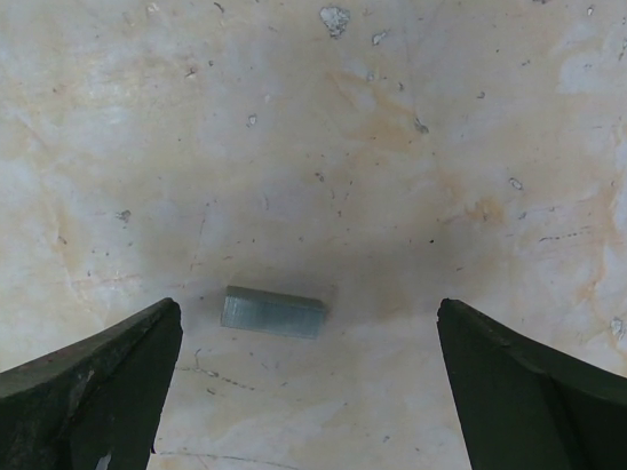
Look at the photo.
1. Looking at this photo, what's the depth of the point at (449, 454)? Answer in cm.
19.8 cm or so.
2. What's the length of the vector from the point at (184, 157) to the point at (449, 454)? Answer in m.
Around 0.170 m.
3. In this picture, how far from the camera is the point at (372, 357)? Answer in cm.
The camera is 17.6 cm from the point at (372, 357).
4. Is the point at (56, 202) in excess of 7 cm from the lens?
Yes.
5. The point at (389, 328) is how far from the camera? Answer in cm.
Around 17.3 cm.
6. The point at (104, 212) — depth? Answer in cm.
Around 14.5 cm.
